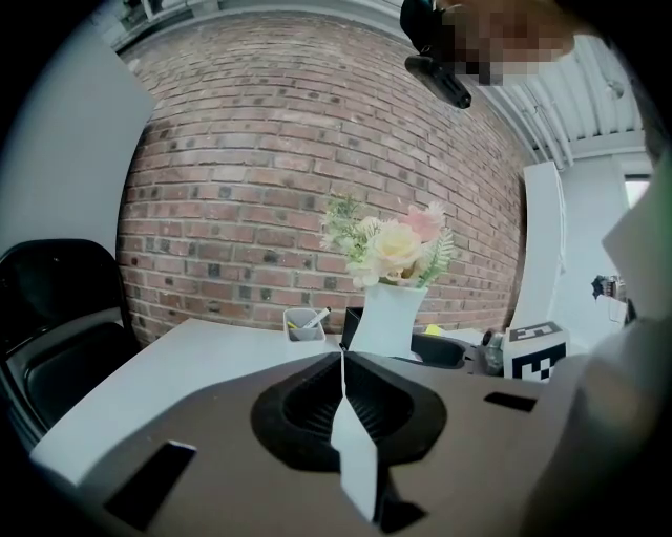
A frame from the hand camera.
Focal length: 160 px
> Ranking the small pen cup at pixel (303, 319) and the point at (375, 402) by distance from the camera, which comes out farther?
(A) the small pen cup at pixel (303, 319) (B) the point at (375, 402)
A
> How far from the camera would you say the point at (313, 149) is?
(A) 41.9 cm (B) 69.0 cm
A
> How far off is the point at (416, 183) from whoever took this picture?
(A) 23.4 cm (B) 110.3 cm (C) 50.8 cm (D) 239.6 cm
C
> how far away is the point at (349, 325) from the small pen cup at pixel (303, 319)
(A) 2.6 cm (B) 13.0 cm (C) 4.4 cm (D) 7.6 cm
B
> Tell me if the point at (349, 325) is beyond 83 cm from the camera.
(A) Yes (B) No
B
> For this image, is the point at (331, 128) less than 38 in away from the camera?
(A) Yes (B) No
A
